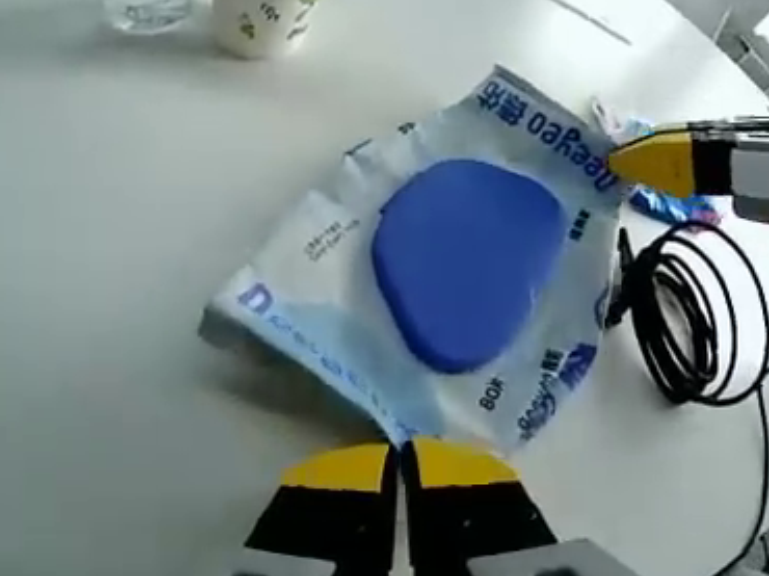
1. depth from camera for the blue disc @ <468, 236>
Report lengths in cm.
17.7 centimetres
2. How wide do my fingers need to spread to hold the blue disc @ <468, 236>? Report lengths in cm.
7.0 centimetres
